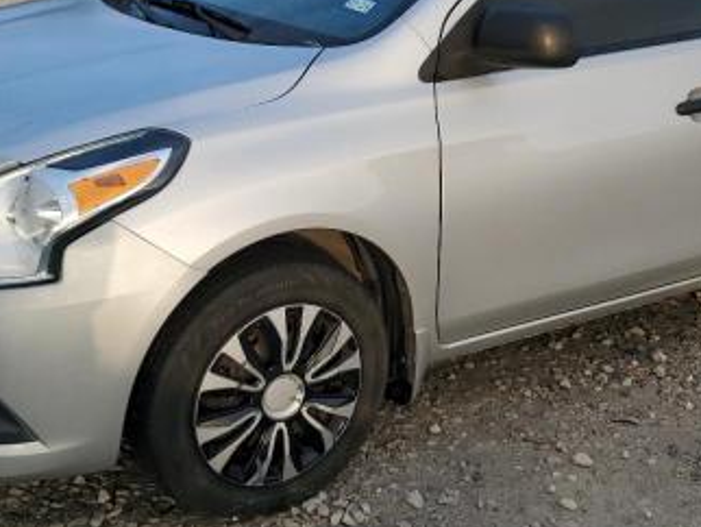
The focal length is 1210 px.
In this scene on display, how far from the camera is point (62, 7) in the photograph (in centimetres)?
405

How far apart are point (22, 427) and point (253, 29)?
131cm

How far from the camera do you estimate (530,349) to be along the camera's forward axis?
14.4 ft

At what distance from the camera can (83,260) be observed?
9.12ft

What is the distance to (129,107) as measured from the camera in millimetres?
3006

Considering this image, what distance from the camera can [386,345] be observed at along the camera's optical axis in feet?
11.0

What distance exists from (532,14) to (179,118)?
38.7 inches

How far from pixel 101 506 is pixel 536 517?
3.90 feet

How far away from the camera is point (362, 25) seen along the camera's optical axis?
3.36m

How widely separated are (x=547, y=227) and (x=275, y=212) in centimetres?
93

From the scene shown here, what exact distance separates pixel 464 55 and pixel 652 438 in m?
1.39

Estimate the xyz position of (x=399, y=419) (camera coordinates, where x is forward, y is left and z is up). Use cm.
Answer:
(387, -16, -49)

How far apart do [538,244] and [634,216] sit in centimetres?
39

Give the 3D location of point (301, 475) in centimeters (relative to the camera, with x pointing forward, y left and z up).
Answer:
(332, 13, -57)

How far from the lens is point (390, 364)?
3.53 meters

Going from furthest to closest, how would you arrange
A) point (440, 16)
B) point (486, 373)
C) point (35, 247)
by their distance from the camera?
point (486, 373) > point (440, 16) > point (35, 247)

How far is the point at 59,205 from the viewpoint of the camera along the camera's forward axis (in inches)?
110

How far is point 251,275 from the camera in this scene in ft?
9.92

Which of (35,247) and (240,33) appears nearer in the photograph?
(35,247)

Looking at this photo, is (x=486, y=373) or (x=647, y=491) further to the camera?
(x=486, y=373)

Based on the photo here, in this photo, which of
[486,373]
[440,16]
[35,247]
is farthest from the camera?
[486,373]

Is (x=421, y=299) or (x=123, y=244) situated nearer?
(x=123, y=244)

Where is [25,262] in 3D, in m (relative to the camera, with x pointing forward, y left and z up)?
(2.79, 0.74, 0.00)
